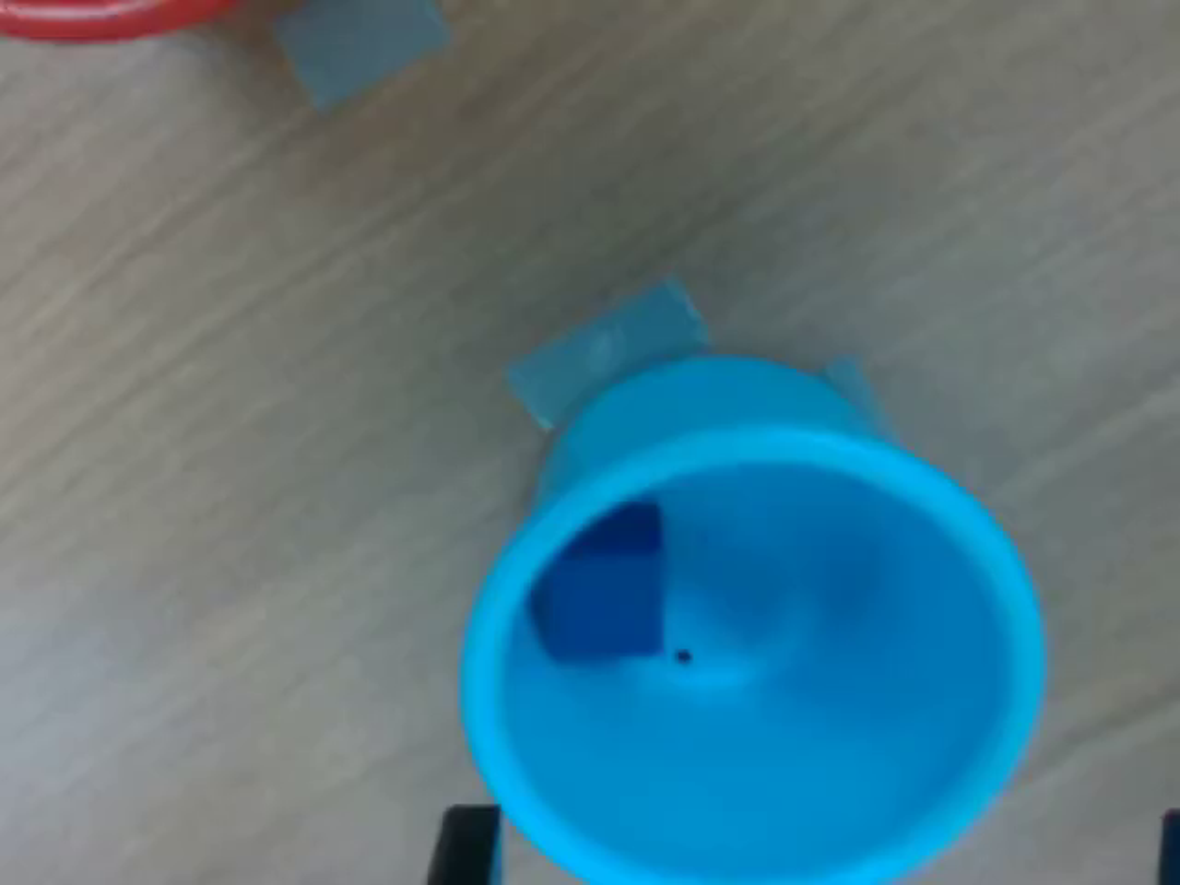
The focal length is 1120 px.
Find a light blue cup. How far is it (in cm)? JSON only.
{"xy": [845, 718], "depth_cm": 24.3}
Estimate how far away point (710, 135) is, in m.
0.233
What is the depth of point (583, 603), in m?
0.234
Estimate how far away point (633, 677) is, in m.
0.268
